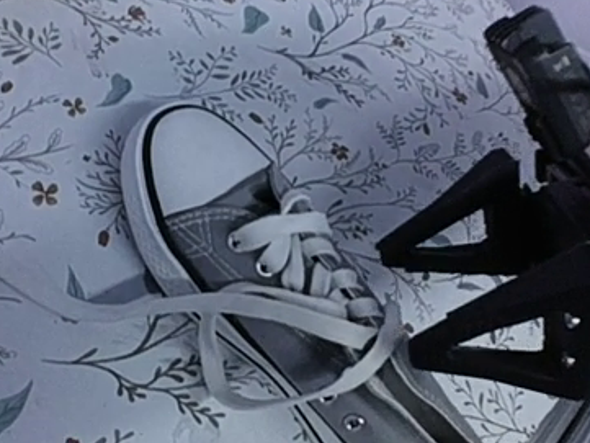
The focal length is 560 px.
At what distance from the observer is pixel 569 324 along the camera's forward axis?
0.20 metres

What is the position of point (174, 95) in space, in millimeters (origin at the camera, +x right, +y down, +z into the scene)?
(-70, -73, 312)

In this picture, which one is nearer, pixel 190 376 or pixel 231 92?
pixel 190 376

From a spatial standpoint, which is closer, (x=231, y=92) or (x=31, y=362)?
(x=31, y=362)

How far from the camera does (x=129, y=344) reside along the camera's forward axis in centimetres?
24.0

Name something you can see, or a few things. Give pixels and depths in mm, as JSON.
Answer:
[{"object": "shoe", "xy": [259, 259], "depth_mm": 237}]

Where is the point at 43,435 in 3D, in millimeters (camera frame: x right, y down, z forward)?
(-103, 89, 203)

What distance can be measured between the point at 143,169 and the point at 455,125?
11.85 inches

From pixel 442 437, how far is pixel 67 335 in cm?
17.3

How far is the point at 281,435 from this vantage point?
0.26 metres

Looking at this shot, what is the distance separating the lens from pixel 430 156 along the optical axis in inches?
16.43

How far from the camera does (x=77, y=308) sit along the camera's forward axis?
0.770 ft

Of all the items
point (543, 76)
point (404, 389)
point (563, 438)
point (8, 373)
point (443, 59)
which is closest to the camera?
point (543, 76)

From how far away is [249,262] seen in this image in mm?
237

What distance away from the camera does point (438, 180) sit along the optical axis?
408 millimetres

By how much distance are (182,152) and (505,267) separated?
0.550ft

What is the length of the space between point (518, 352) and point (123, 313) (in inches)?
6.80

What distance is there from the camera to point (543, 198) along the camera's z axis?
22.3 cm
